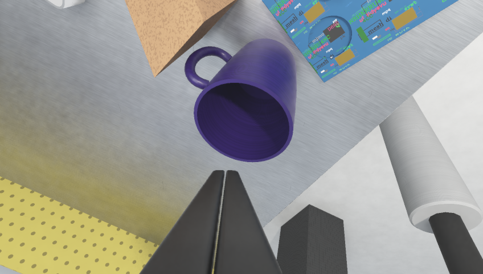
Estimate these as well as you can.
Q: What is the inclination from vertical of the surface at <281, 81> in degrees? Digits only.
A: 2
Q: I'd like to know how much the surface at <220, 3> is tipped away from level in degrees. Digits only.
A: 90
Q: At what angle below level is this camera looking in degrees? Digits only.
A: 47
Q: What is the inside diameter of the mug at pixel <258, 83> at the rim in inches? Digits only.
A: 3
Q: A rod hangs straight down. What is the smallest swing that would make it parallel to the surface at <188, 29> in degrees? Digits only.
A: 55
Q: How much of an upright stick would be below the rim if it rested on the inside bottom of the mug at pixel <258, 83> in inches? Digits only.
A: 4
